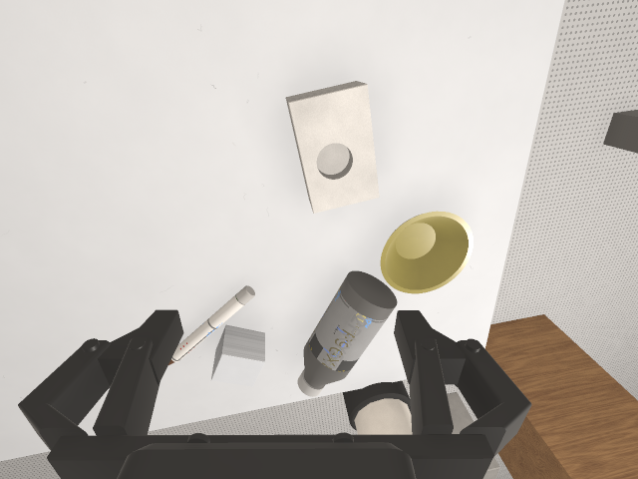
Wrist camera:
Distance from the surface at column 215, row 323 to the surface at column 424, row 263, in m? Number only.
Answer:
0.22
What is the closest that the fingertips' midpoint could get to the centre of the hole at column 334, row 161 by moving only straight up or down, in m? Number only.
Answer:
0.05
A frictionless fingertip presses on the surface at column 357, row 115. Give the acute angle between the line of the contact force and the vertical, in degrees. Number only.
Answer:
0
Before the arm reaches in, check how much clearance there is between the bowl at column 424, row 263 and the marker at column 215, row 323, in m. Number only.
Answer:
0.13
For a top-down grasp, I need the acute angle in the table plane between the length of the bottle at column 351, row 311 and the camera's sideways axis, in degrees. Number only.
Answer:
64
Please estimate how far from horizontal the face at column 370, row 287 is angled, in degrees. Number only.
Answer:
90
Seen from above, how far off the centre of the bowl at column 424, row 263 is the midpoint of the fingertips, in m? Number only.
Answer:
0.16
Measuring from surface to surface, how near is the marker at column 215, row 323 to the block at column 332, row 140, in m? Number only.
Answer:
0.11
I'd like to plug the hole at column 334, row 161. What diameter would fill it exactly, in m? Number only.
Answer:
0.03
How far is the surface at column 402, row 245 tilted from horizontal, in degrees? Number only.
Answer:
0
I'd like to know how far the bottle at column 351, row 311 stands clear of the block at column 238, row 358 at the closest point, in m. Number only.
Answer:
0.04
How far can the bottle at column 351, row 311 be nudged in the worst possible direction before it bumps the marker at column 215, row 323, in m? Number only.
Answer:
0.07
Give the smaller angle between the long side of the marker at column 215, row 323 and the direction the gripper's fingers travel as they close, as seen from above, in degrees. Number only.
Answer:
42
